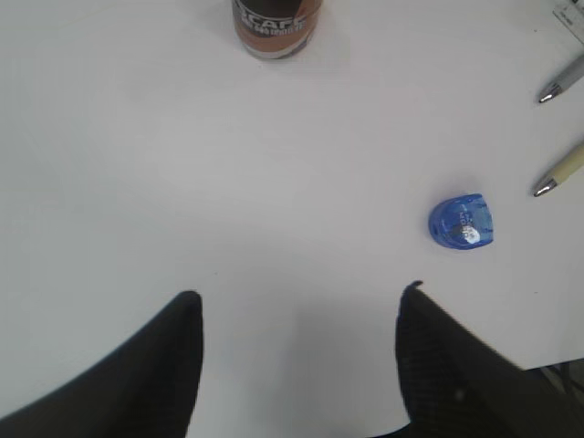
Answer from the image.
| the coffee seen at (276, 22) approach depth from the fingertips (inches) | 6.9 |
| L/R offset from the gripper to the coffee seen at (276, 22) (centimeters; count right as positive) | -1.3 |
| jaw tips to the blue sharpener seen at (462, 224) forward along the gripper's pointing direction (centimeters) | 17.9 |
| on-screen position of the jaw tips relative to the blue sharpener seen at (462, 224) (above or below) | below |
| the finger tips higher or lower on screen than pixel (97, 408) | higher |
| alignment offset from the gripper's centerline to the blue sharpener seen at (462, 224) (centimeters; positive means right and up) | (11.1, -5.0) |
